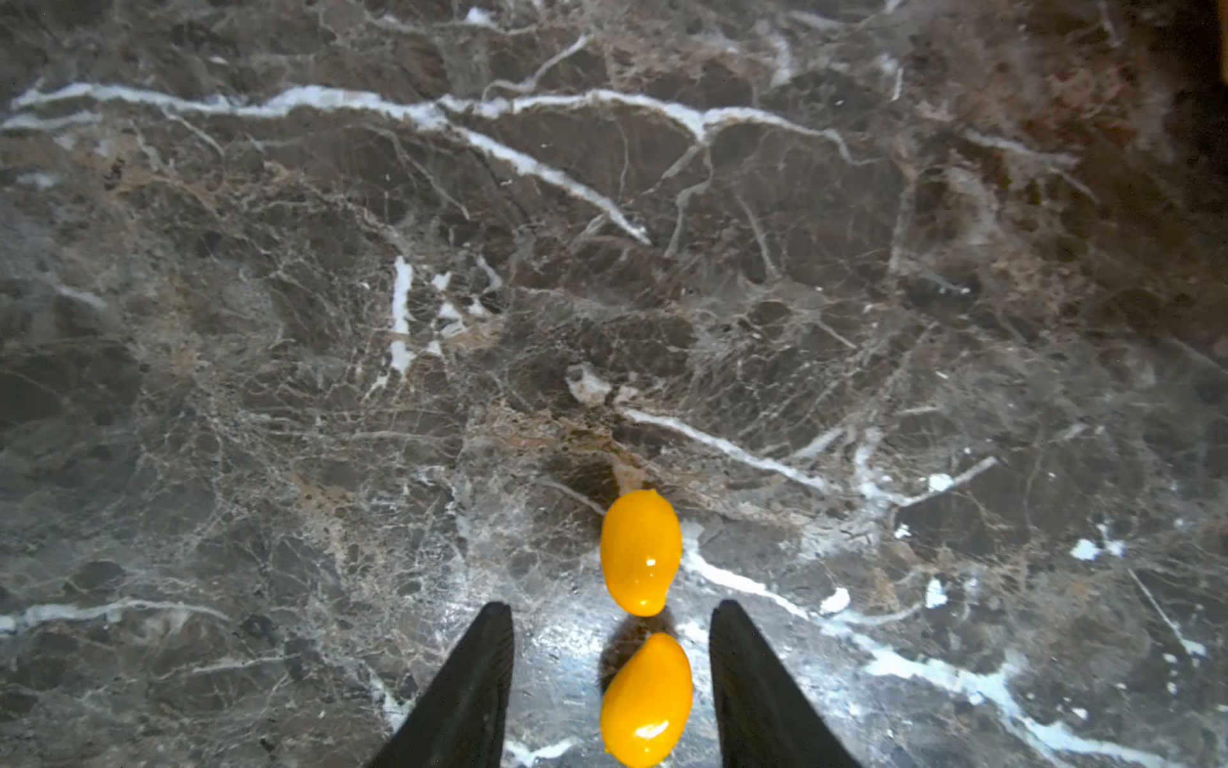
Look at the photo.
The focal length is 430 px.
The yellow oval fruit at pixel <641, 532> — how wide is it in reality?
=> 1 inch
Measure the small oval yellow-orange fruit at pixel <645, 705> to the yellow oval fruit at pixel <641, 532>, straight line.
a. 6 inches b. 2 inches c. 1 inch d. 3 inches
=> b
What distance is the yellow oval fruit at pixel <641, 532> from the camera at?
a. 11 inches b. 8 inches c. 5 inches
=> c
